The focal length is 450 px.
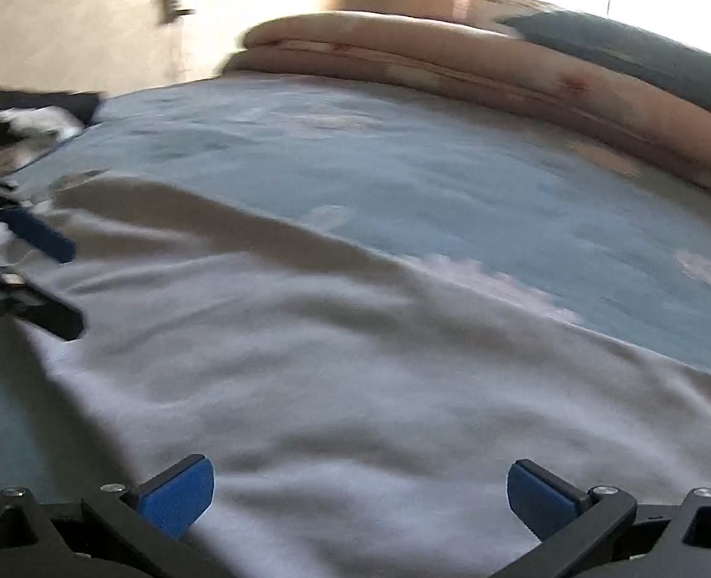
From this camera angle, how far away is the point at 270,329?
0.795 feet

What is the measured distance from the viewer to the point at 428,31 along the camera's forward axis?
0.961m

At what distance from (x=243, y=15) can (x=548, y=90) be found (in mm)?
1577

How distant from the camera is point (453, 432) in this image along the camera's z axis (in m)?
0.190

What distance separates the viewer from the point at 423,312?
0.844ft

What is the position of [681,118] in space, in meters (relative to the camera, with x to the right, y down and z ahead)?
(0.613, -0.355, 0.672)

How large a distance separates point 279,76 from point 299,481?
45.60 inches

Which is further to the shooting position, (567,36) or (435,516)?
(567,36)

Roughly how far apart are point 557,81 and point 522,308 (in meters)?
0.765

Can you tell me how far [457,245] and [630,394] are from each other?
7.05 inches

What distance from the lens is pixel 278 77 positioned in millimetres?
1082

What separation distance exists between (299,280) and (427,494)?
0.158 metres

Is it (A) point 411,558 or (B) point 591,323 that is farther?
(B) point 591,323

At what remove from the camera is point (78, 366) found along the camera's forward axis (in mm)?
212

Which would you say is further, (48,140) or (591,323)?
(48,140)

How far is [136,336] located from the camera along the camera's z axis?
23.3 centimetres

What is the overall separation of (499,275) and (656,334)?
4.95 inches

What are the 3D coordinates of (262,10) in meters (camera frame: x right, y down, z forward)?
(-0.440, -1.351, 1.868)

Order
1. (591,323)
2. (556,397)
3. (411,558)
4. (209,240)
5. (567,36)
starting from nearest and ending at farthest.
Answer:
(411,558), (556,397), (591,323), (209,240), (567,36)

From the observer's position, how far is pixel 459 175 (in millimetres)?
488

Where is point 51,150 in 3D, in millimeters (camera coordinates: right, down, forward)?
(-479, -240, 591)

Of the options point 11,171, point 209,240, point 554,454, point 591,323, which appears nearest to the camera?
point 554,454

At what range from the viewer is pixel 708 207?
0.581 m
